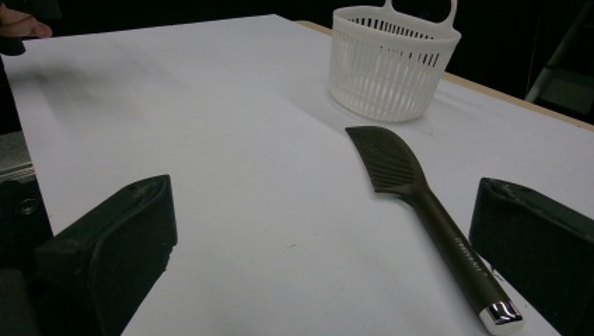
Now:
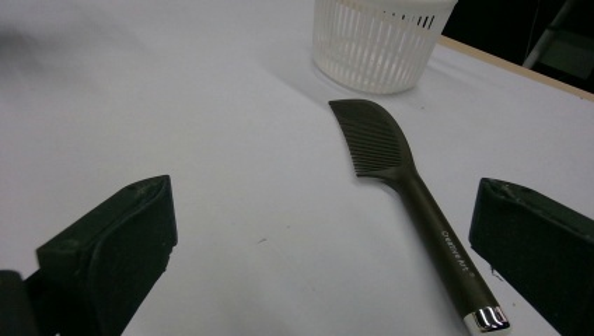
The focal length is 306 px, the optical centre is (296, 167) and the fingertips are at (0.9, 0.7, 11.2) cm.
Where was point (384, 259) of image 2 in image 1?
[403, 263]
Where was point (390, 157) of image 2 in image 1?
[404, 175]
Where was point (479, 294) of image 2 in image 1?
[492, 291]
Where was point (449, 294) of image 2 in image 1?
[463, 293]
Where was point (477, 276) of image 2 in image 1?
[489, 276]
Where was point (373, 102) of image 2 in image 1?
[385, 129]
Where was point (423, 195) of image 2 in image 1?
[436, 207]
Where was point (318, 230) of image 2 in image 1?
[342, 237]
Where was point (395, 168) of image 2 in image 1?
[409, 185]
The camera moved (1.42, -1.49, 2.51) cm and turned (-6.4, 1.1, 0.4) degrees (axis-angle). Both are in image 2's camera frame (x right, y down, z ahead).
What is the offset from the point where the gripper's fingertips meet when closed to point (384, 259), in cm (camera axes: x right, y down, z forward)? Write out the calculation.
Same point in image 1: (403, 263)
Lens distortion: small
With the camera's turn undone = (403, 263) rotated by (6.4, -1.1, -0.4) degrees = (394, 225)
Disparity in y = 225 - 259 = -34 px
Pixels from centre = 225 - 167 = 58 px
Depth = (focal length * move down - pixels from centre * move ahead) / disparity = (306 * (-1.49) - 58 * 2.51) / (-34) = (-455.94 - 145.58) / (-34) = -601.52 / (-34) = 17.7 cm
Right of the camera = (x - centre x) * depth / focal length = (384 - 296) * 17.7 / 306 = 5.1 cm
Down from the camera = (y - centre y) * depth / focal length = (259 - 167) * 17.7 / 306 = 5.3 cm
Offset = (right, down, depth) - fingertips = (5.1, 5.3, 17.7) - (0.9, 0.7, 11.2) = (4.2, 4.6, 6.5) cm
Between the fingers? no
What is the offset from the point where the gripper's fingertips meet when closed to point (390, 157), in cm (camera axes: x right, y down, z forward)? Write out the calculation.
Same point in image 1: (404, 175)
Lens distortion: small
With the camera's turn undone = (404, 175) rotated by (6.4, -1.1, -0.4) degrees = (398, 140)
Disparity in y = 140 - 157 = -17 px
Pixels from centre = 140 - 167 = -27 px
Depth = (focal length * move down - pixels from centre * move ahead) / disparity = (306 * (-1.49) - (-27) * 2.51) / (-17) = (-455.94 - (-67.77)) / (-17) = -388.17 / (-17) = 22.8 cm
Right of the camera = (x - centre x) * depth / focal length = (390 - 296) * 22.8 / 306 = 7.0 cm
Down from the camera = (y - centre y) * depth / focal length = (157 - 167) * 22.8 / 306 = -0.7 cm
Offset = (right, down, depth) - fingertips = (7.0, -0.7, 22.8) - (0.9, 0.7, 11.2) = (6.1, -1.4, 11.6) cm
Between the fingers? no
